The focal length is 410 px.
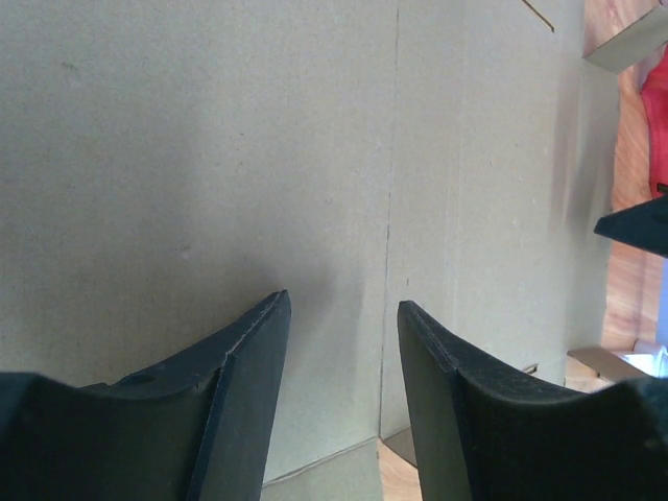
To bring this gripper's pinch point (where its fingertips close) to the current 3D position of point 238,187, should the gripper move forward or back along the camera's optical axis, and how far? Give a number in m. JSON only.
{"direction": "back", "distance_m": 0.020}

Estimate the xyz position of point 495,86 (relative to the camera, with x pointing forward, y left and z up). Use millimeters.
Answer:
(231, -88, 96)

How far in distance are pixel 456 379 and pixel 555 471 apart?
0.104ft

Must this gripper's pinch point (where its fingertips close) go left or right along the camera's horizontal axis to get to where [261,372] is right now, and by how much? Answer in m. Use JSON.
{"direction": "left", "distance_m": 0.021}

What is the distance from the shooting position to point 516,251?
263mm

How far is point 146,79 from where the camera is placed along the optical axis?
109 mm

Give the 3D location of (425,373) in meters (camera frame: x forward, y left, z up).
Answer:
(0.098, -0.020, -0.029)

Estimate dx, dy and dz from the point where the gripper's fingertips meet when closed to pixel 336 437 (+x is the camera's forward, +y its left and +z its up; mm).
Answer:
(17, 1, -57)

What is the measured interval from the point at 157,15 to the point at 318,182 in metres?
0.071

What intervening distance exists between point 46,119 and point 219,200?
47 millimetres

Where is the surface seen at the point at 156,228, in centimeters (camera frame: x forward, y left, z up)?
(11.3, 5.2, 0.7)

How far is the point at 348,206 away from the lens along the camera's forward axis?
162 millimetres

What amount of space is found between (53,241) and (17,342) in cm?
2.5

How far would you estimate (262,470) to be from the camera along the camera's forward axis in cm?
12.0

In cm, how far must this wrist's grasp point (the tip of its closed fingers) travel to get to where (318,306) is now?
1.0

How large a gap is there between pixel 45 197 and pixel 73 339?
1.41 inches

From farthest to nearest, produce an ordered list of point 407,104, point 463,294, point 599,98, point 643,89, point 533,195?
point 643,89, point 599,98, point 533,195, point 463,294, point 407,104

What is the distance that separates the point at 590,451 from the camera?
0.130 feet

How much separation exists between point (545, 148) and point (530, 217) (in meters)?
0.051

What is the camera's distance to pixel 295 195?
0.145m

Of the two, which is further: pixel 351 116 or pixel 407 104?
pixel 407 104

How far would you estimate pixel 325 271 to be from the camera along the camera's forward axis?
157mm

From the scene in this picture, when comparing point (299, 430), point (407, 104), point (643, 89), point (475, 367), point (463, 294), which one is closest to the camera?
point (475, 367)

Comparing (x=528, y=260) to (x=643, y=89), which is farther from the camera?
(x=643, y=89)

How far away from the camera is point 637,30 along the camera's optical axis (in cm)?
31.0

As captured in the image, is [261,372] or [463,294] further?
[463,294]

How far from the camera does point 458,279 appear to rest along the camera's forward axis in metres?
0.220
